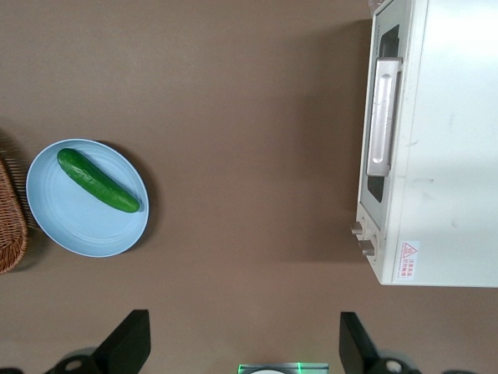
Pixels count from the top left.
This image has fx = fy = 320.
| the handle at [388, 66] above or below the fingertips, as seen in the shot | above |
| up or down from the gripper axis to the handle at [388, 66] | up |
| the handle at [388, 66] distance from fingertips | 12.4in |
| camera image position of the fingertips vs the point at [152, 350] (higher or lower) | higher |
